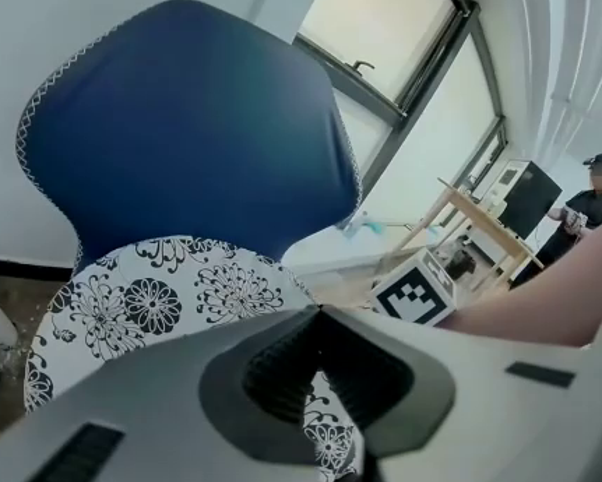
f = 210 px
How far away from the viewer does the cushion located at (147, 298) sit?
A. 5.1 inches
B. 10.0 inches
B. 10.0 inches
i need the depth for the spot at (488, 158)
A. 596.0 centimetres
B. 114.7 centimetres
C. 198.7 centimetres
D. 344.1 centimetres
C. 198.7 centimetres
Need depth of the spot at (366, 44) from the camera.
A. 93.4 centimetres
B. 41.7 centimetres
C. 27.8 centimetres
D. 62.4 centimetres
D. 62.4 centimetres
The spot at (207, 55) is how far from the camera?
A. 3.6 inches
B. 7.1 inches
B. 7.1 inches
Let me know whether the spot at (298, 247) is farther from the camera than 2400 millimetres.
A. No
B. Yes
A. No
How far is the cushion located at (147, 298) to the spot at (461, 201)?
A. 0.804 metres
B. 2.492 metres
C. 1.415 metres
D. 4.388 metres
C. 1.415 metres
